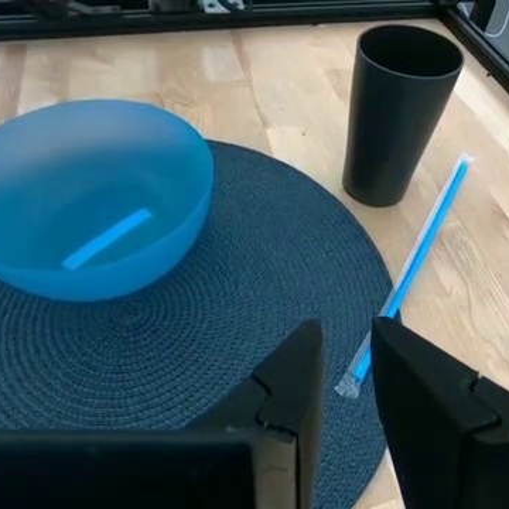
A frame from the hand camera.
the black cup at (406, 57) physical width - 6.6 cm
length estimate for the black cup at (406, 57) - 13.9 cm
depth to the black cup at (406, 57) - 35.6 cm
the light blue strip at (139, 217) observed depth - 36.9 cm
